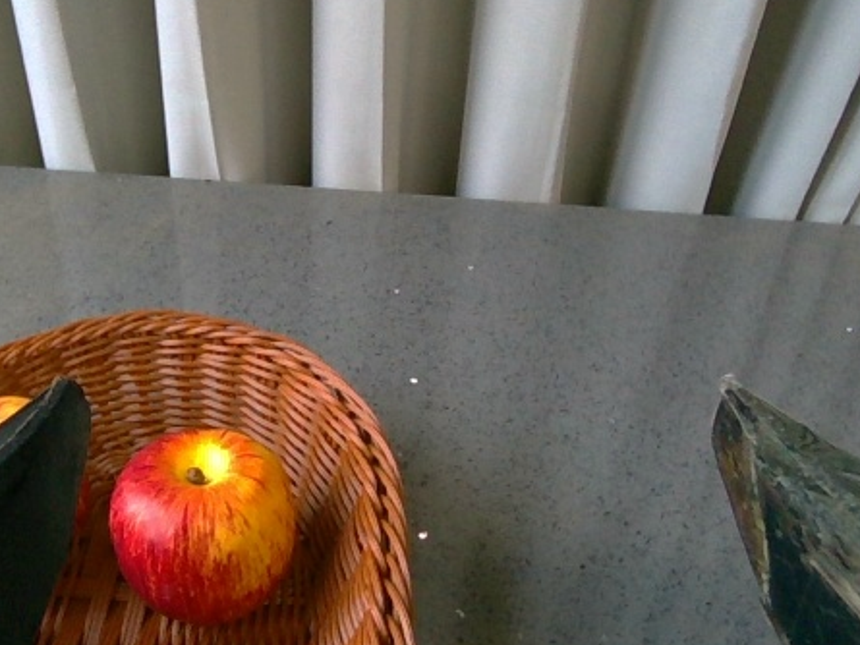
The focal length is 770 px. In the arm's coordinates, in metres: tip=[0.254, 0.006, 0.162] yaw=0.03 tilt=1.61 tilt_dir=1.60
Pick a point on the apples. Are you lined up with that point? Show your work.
Apples: pixel (203, 526)
Going straight down, the gripper lands: below the image
Gap right in the image: about -0.047 m
Gap up in the image: about 0.122 m
Image right, in the arm's axes = (cos(yaw), sin(yaw)) = (cos(0.03), sin(0.03)) = (1.000, 0.030)
Image up, in the arm's axes = (-sin(yaw), cos(yaw)) = (-0.030, 1.000)
Move = gap right * image right + gap up * image up = -0.047 * (1.000, 0.030) + 0.122 * (-0.030, 1.000) = (-0.051, 0.121) m
Target = tip + move = (0.254, 0.006) + (-0.051, 0.121) = (0.203, 0.127) m
Distance to move = sqrt((-0.051)^2 + 0.121^2) = 0.131 m
Lined up (within 0.02 m)? 0.131 >= 0.02, so no
